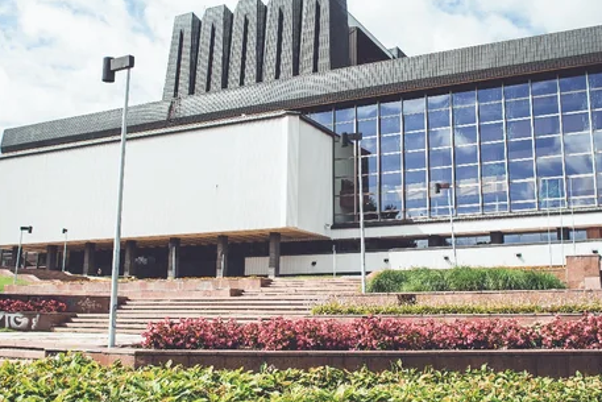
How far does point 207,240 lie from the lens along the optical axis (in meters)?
47.2

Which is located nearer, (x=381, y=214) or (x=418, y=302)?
(x=418, y=302)

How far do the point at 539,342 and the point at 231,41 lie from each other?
5489 cm

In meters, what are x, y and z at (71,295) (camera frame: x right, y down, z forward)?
(-8.98, 3.71, 26.16)

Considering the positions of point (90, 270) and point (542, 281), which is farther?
point (90, 270)

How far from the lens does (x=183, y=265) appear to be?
51385 millimetres

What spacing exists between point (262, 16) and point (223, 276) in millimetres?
27783

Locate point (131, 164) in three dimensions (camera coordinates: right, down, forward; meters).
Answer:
(-12.15, -2.67, 47.27)

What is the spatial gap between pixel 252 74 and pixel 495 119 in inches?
985

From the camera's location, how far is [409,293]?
2005cm

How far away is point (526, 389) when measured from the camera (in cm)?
855

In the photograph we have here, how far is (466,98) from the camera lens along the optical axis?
141 feet

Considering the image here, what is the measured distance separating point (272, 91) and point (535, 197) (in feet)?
68.0

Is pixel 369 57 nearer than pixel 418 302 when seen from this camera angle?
No

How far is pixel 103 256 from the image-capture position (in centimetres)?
5516

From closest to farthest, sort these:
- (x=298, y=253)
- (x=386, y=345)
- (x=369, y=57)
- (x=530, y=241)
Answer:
(x=386, y=345), (x=530, y=241), (x=298, y=253), (x=369, y=57)

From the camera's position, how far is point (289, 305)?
978 inches

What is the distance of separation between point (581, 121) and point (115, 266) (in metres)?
32.6

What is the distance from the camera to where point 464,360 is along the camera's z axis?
1065 centimetres

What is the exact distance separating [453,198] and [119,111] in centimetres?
3026

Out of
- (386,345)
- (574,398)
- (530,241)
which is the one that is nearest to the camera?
(574,398)

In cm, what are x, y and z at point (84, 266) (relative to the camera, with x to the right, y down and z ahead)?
(-1648, 500, 5083)

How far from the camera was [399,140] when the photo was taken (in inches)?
1755
